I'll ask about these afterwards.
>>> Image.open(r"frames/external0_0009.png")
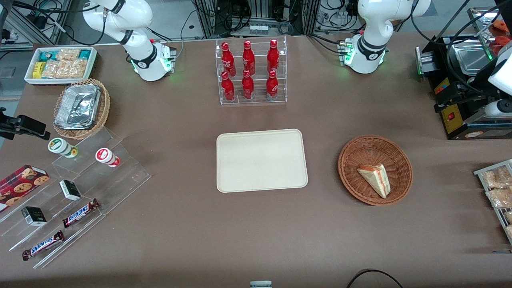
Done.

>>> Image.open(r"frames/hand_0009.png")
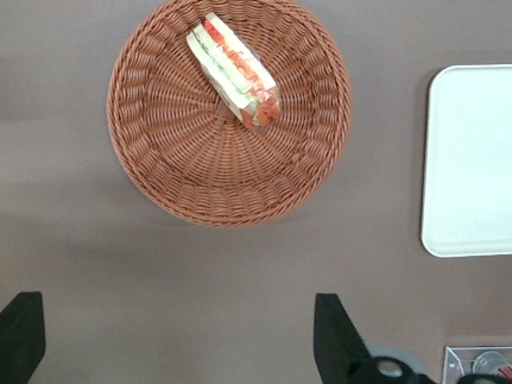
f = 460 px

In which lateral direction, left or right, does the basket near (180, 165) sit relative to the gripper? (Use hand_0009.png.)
Left
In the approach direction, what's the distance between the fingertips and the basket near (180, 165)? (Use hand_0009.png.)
44.5 cm
